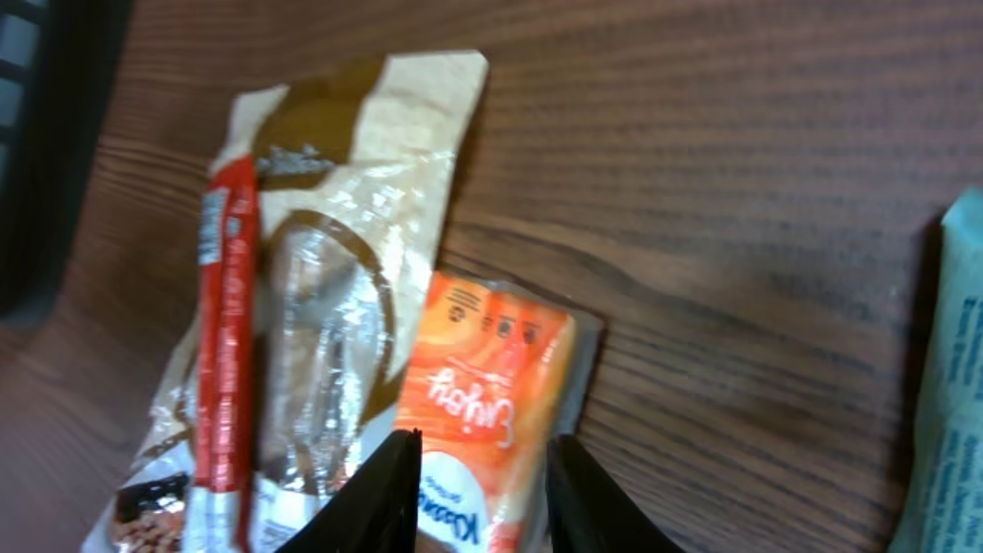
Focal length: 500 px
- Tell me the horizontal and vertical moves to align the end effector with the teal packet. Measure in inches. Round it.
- 3 inches right and 0 inches down should do it.
